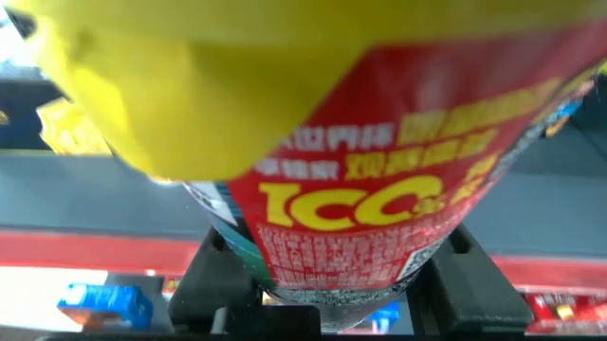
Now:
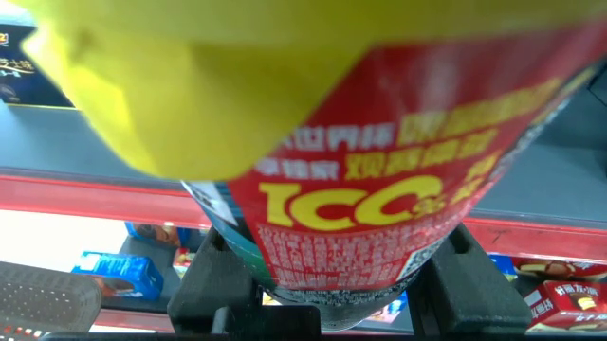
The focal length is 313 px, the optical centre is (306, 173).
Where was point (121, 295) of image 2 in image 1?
[109, 326]
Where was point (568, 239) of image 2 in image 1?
[548, 272]
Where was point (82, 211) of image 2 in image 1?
[65, 262]
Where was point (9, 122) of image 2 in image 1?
out of view
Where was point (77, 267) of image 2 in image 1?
[63, 301]
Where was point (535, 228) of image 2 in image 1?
[517, 264]
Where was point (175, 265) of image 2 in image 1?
[165, 292]
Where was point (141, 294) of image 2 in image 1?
[131, 323]
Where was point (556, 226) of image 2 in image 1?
[536, 261]
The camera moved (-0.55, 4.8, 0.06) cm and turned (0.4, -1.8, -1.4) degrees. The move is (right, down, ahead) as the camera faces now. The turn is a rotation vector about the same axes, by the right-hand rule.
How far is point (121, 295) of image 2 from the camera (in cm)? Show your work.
Match in image 1: (109, 326)
Lens distortion: small
Without the rotation = (109, 326) rotated by (-0.4, 1.8, 1.4) degrees = (118, 321)
Parallax in y = 321 − 295 = 26 px
Pixels from centre = 321 − 173 = 148 px
Depth = (focal length × move down − pixels from centre × move ahead) / parallax = (313 × 4.8 − 148 × 0.06) / 26 = (1502.4 − 8.88) / 26 = 1493.52 / 26 = 57.4 cm
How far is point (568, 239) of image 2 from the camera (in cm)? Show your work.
Match in image 1: (548, 272)
Lens distortion: small
Without the rotation = (548, 272) rotated by (-0.4, 1.8, 1.4) degrees = (562, 283)
Parallax in y = 283 − 239 = 44 px
Pixels from centre = 283 − 173 = 110 px
Depth = (focal length × move down − pixels from centre × move ahead) / parallax = (313 × 4.8 − 110 × 0.06) / 44 = (1502.4 − 6.6) / 44 = 1495.8 / 44 = 34.0 cm
